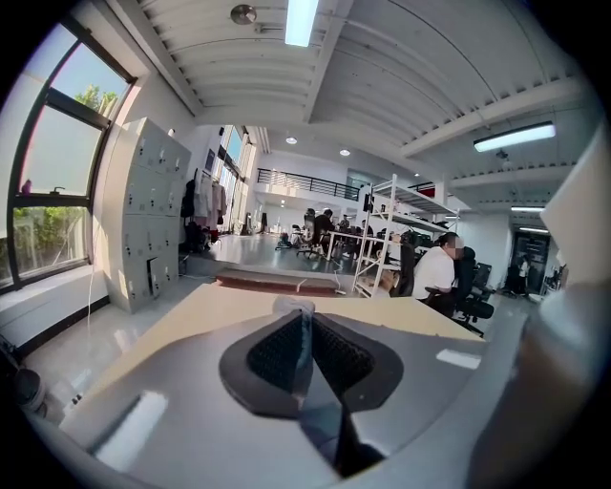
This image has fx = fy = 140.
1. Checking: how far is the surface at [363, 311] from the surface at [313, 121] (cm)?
Around 264.8 cm.
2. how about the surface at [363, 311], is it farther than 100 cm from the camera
No.
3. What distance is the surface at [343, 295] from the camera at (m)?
It's roughly 2.343 m from the lens.
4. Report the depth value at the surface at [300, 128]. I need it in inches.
Roughly 78.7 in from the viewpoint.
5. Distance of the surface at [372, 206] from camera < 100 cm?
No.
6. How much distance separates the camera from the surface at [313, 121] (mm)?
Around 1932 mm.
